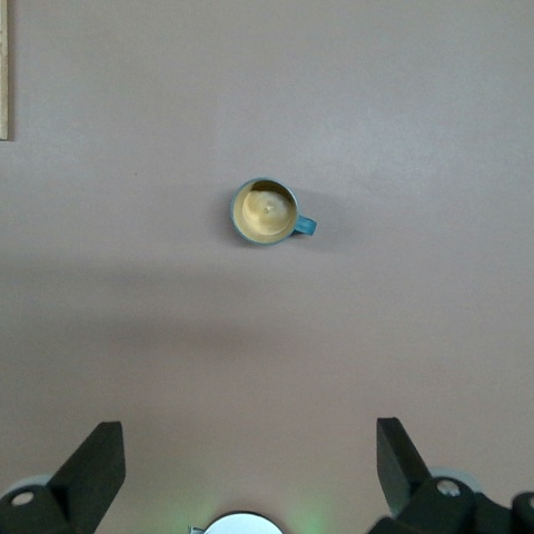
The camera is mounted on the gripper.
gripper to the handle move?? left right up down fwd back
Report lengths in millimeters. right: 49, up: 69 and forward: 428
